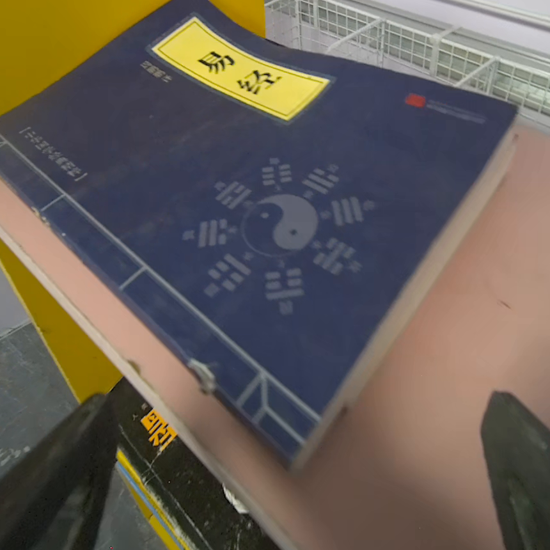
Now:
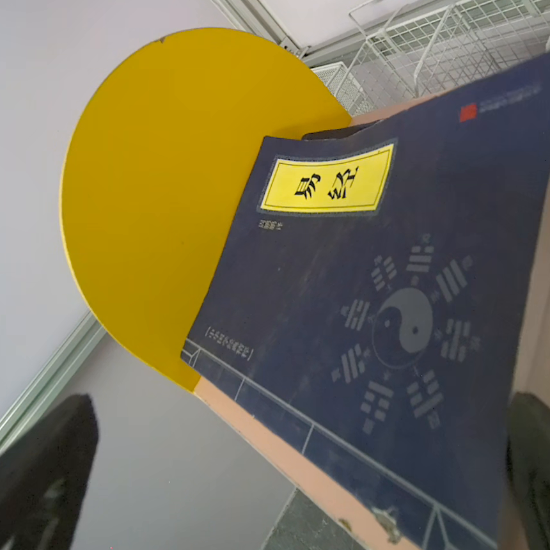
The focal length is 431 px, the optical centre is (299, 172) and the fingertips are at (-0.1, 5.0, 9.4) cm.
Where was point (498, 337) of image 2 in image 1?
[381, 272]
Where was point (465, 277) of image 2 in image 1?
[362, 215]
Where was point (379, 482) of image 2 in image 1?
[207, 339]
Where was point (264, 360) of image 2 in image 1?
[99, 189]
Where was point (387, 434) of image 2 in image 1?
[231, 303]
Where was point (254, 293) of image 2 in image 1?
[108, 123]
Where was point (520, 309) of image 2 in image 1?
[413, 264]
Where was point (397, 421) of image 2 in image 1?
[246, 296]
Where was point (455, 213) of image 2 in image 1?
[370, 164]
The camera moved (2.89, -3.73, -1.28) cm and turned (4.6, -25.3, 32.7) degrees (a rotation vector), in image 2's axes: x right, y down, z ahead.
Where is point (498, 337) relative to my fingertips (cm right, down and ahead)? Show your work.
In image 1: (381, 272)
Lens distortion: small
Without the rotation = (381, 272) rotated by (-4.6, 25.3, -32.7) degrees = (675, 197)
Parallax in x = 675 - 498 = 177 px
Pixels from centre = 675 - 299 = 376 px
Depth = (focal length * move right - pixels from centre * move ahead) / parallax = (431 * 2.89 - 376 * (-1.28)) / 177 = (1245.59 - (-481.28)) / 177 = 1726.87 / 177 = 9.8 cm
Right of the camera: about 4.5 cm
Down from the camera: about 3.5 cm
Offset = (right, down, depth) - fingertips = (4.5, 3.5, 9.8) - (-0.1, 5.0, 9.4) = (4.6, -1.5, 0.4) cm
Is that point where the fingertips would close? maybe
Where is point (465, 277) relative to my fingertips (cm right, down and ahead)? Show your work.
In image 1: (362, 215)
Lens distortion: small
Without the rotation = (362, 215) rotated by (-4.6, 25.3, -32.7) degrees = (604, 150)
Parallax in x = 604 - 465 = 139 px
Pixels from centre = 604 - 299 = 305 px
Depth = (focal length * move right - pixels from centre * move ahead) / parallax = (431 * 2.89 - 305 * (-1.28)) / 139 = (1245.59 - (-390.4)) / 139 = 1635.99 / 139 = 11.8 cm
Right of the camera: about 4.6 cm
Down from the camera: about 2.7 cm
Offset = (right, down, depth) - fingertips = (4.6, 2.7, 11.8) - (-0.1, 5.0, 9.4) = (4.7, -2.3, 2.4) cm
Is that point where the fingertips would close? no
